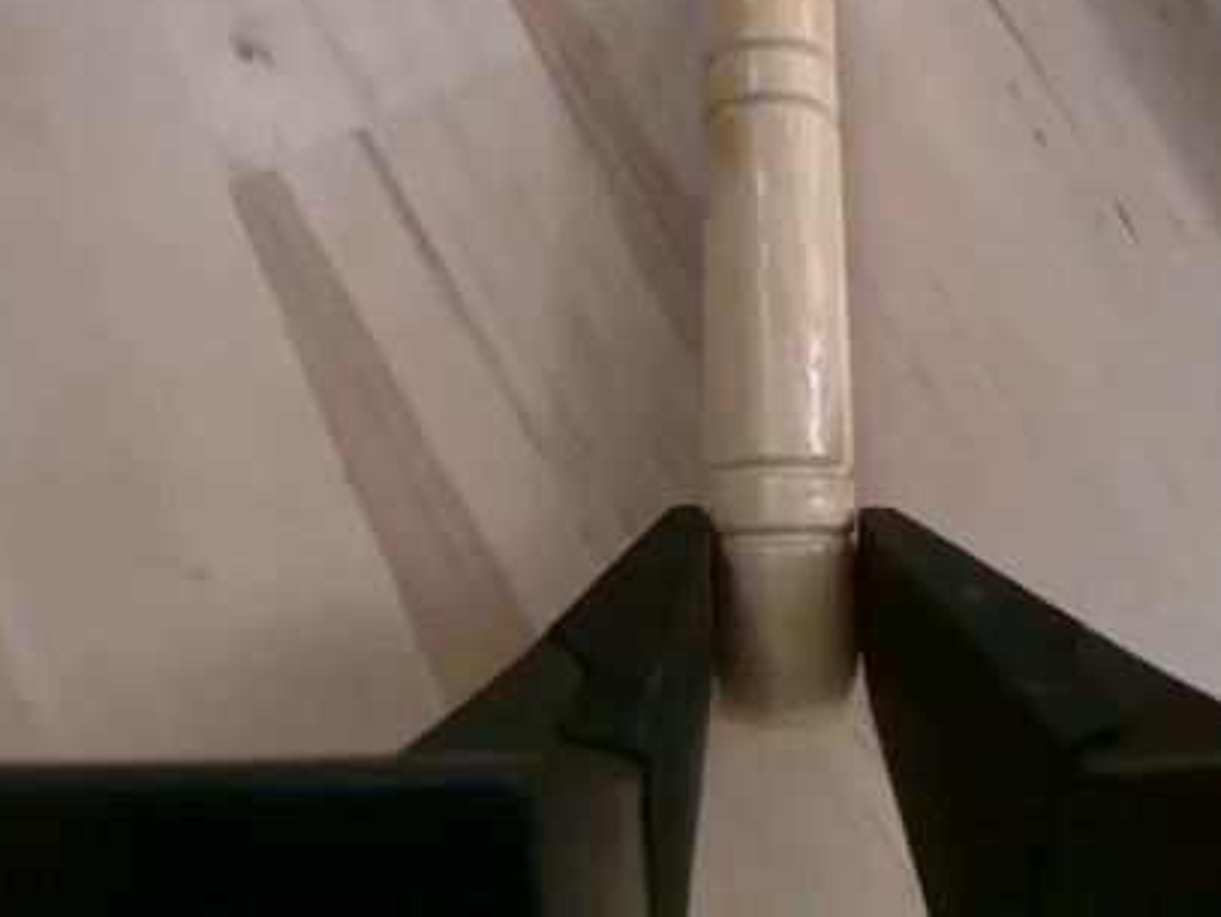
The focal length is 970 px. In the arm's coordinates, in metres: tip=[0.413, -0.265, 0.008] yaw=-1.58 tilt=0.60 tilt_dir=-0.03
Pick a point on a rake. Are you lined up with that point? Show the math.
Rake: pixel (774, 287)
Going straight down, the gripper lands at: (798, 538)
Gap right in the image ≈ -0.003 m
Gap up in the image ≈ 0.027 m
Image right, in the arm's axes = (cos(yaw), sin(yaw)) = (cos(-1.58), sin(-1.58)) = (-0.009, -1.000)
Image up, in the arm's axes = (-sin(yaw), cos(yaw)) = (1.000, -0.009)
Move = gap right · image right + gap up · image up = -0.003 · (-0.009, -1.000) + 0.027 · (1.000, -0.009) = (0.027, 0.003) m
Target = tip + move = (0.413, -0.265) + (0.027, 0.003) = (0.440, -0.262) m
Distance to move = √(0.027² + 0.003²) = 0.027 m
Lined up (within 0.02 m)? 0.027 ≥ 0.02, so no
